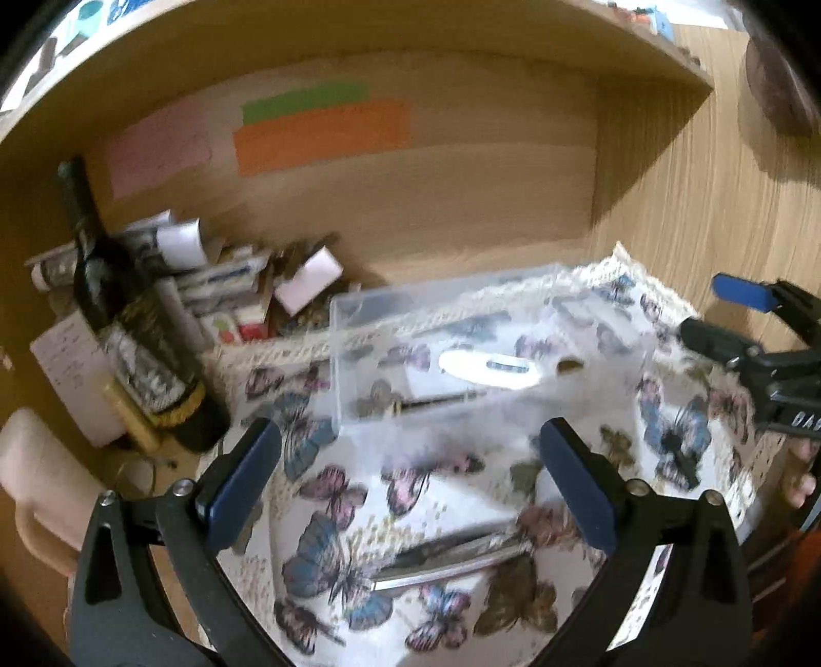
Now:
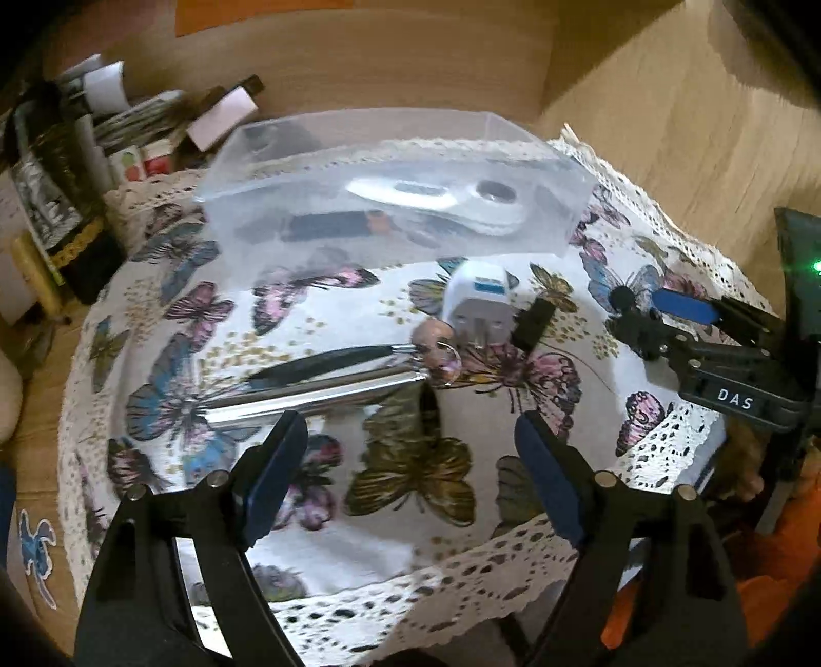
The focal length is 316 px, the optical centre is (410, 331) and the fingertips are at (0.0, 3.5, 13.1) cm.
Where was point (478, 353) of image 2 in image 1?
[562, 521]
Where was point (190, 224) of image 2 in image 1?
[296, 395]
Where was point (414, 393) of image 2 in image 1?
[519, 557]
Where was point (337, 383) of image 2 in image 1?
[467, 558]
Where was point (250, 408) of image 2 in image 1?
[405, 578]
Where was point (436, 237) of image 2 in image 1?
[525, 414]
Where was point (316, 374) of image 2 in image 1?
[448, 549]
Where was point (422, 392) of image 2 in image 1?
[526, 558]
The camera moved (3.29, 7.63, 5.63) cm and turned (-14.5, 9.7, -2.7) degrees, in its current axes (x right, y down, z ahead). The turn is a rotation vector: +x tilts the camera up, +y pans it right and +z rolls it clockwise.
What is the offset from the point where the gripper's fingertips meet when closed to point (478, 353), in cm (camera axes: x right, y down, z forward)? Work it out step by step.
Match in image 1: (562, 521)
Lens distortion: too large to triangulate
Estimated depth ≈ 16.6 cm
Right of the camera = (x − centre x) × depth / focal length = (478 − 410) × 16.6 / 316 = 3.6 cm
Down from the camera = (y − centre y) × depth / focal length = (353 − 331) × 16.6 / 316 = 1.2 cm
Offset = (right, down, depth) − fingertips = (3.6, 1.2, 16.6) − (0.0, 3.5, 13.1) = (3.6, -2.3, 3.5) cm
Between the fingers? no
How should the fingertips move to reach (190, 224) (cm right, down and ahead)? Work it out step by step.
Match in image 1: (296, 395)
Lens distortion: too large to triangulate
Estimated depth ≈ 21.5 cm
Right of the camera ≈ -19.3 cm
Down from the camera ≈ -9.3 cm
Offset = (right, down, depth) − fingertips = (-19.3, -9.3, 21.5) − (0.0, 3.5, 13.1) = (-19.3, -12.8, 8.4) cm
Between the fingers? no
